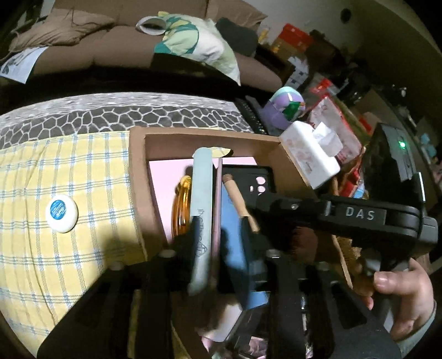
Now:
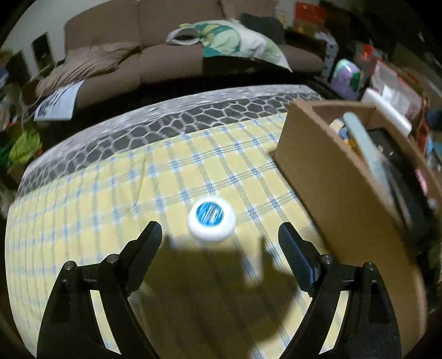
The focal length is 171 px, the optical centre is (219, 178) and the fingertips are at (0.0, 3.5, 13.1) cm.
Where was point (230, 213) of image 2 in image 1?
[71, 213]
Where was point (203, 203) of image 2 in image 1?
[56, 199]
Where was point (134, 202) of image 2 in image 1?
[24, 187]
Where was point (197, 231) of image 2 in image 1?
[48, 220]
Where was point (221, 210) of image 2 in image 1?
[65, 209]
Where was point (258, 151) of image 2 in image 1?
[122, 164]
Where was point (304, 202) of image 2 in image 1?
[139, 222]
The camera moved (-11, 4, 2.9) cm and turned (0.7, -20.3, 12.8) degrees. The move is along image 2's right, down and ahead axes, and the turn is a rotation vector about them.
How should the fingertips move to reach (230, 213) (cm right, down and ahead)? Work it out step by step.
Match in image 1: (71, 213)
Lens distortion: too large to triangulate
Depth by eye ≈ 15.6 cm
Right of the camera = (x - centre x) × depth / focal length = (230 - 219) × 15.6 / 171 = 1.0 cm
Down from the camera = (y - centre y) × depth / focal length = (213 - 178) × 15.6 / 171 = 3.2 cm
Offset = (right, down, depth) - fingertips = (1.0, 3.2, 15.6) - (0.0, 3.5, 13.1) = (1.0, -0.3, 2.5) cm
Between the fingers? no
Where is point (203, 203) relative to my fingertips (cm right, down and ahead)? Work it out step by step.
Match in image 1: (56, 199)
Lens distortion: too large to triangulate
Depth by eye ≈ 16.1 cm
Right of the camera = (x - centre x) × depth / focal length = (203 - 219) × 16.1 / 171 = -1.5 cm
Down from the camera = (y - centre y) × depth / focal length = (203 - 178) × 16.1 / 171 = 2.4 cm
Offset = (right, down, depth) - fingertips = (-1.5, 2.4, 16.1) - (0.0, 3.5, 13.1) = (-1.5, -1.1, 3.0) cm
Between the fingers? no
